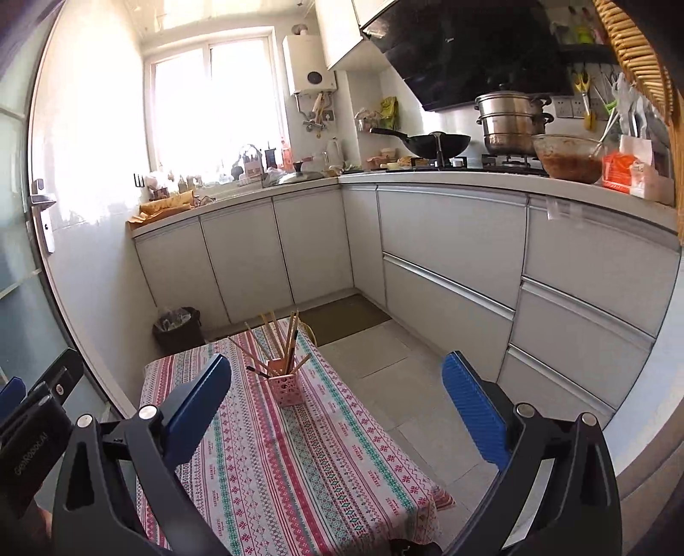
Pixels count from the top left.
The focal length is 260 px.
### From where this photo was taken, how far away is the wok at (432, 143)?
Roughly 93.2 centimetres

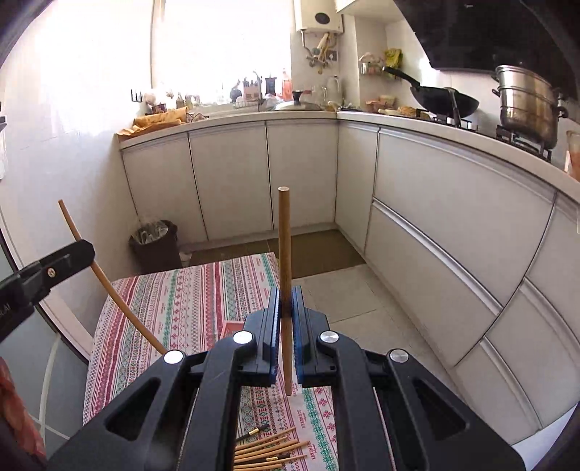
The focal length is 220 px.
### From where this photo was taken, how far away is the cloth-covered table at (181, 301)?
Roughly 58.3 centimetres

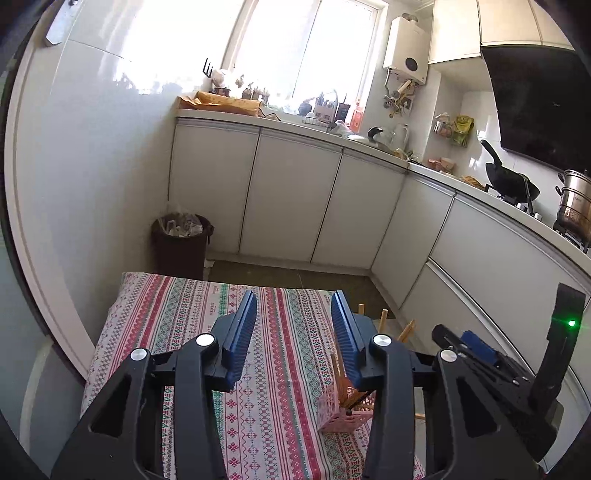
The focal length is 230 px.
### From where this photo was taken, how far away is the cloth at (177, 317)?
Roughly 44.1 centimetres

